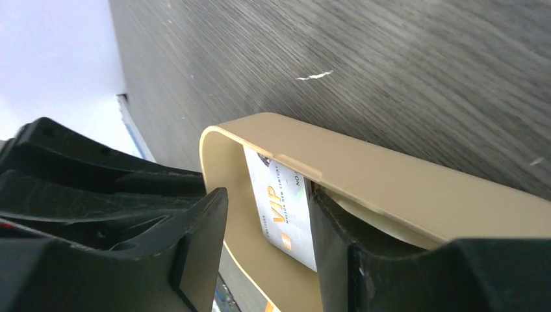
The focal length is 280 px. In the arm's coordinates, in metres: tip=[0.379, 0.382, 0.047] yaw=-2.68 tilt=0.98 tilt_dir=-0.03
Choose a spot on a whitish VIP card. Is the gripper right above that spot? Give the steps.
Whitish VIP card: at (280, 184)
Spot straight below the gripper: (279, 187)
Error right in the picture ≈ 0.000 m
Error up in the picture ≈ 0.002 m
Picture right, in the arm's axes = (cos(yaw), sin(yaw)) = (cos(-2.68), sin(-2.68)) = (-0.895, -0.445)
Picture up, in the arm's axes = (-sin(yaw), cos(yaw)) = (0.445, -0.895)
Move = error right · picture right + error up · picture up = 0.000 · (-0.895, -0.445) + 0.002 · (0.445, -0.895) = (0.001, -0.002) m
Goal = tip + move = (0.379, 0.382) + (0.001, -0.002) = (0.380, 0.380) m
Distance to move = √(0.001² + (-0.002)²) = 0.002 m
Lined up (within 0.02 m)? 0.002 < 0.02, so yes
